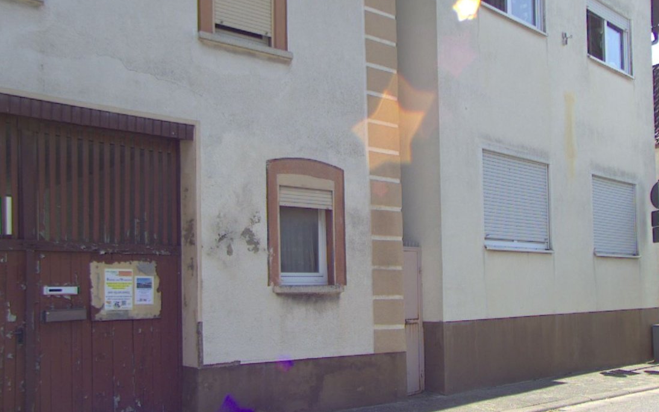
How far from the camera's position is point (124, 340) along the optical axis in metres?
6.31

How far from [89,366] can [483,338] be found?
18.9 ft

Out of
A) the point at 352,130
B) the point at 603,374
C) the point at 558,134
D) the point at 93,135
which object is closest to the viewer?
the point at 93,135

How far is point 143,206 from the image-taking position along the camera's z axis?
7.46 meters

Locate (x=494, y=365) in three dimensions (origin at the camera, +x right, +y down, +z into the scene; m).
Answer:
(2.63, 2.43, 9.21)

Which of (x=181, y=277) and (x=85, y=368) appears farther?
(x=181, y=277)

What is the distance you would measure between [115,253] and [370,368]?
3515 millimetres

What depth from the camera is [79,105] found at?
19.7 ft

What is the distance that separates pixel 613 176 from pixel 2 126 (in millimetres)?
11261

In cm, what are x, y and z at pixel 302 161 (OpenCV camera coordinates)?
(-33, -52, 739)

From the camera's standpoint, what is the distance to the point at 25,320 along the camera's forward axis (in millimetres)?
5733

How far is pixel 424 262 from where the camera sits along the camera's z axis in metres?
8.60

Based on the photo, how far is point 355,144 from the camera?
795cm

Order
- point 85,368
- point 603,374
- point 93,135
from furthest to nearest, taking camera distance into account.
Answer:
point 603,374 > point 93,135 > point 85,368

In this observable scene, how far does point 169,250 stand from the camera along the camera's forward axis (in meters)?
6.71

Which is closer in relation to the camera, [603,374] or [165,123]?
[165,123]

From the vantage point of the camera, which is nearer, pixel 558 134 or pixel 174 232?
pixel 174 232

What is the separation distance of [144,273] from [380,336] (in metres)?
3.15

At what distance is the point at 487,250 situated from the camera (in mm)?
9276

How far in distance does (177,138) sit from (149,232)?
3.53ft

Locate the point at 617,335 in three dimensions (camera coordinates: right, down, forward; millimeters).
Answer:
(5905, 2558, 11937)

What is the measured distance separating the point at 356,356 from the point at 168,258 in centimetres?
270

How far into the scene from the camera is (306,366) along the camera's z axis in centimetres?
712
